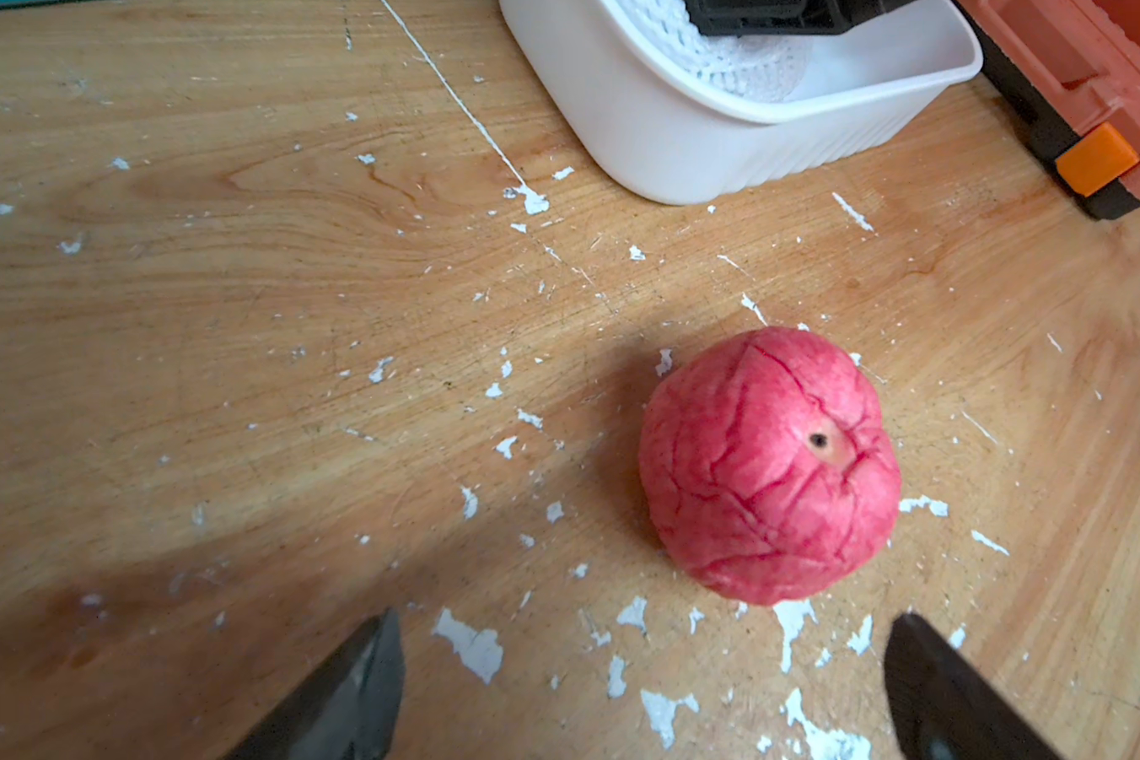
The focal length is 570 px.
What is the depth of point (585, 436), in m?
0.180
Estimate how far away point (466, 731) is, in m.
0.133
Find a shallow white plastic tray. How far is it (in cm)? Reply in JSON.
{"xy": [686, 142], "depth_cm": 20.3}
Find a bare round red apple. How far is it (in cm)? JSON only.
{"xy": [766, 449], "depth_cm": 13.3}
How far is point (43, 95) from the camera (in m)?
0.162
